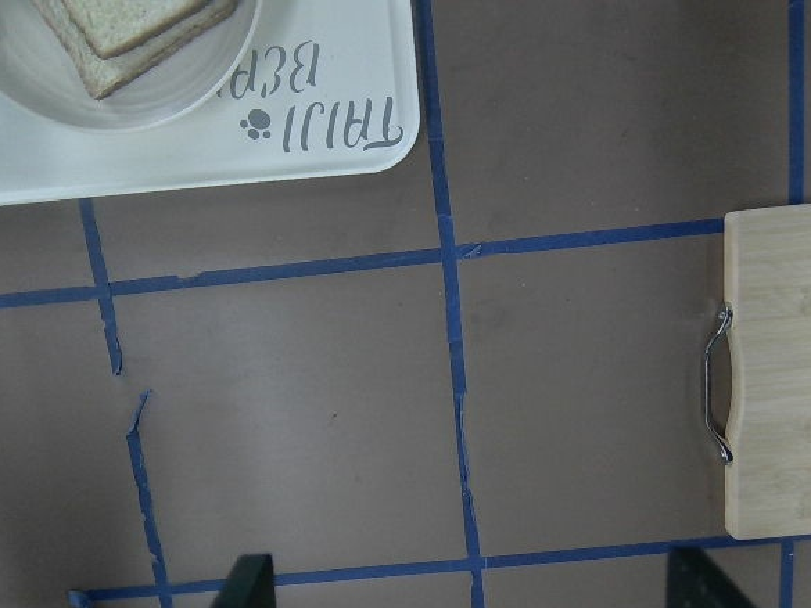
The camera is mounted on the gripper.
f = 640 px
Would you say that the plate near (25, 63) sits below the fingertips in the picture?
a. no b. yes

a

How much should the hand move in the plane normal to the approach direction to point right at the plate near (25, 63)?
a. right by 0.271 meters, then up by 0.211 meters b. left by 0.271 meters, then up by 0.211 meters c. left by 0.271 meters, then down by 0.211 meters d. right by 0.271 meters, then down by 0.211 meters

b

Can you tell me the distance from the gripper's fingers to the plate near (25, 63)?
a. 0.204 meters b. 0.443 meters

b

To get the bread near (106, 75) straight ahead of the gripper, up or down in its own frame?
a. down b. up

b

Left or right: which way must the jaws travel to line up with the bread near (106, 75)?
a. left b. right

a

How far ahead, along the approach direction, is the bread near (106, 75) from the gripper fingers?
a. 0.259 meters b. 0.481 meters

a

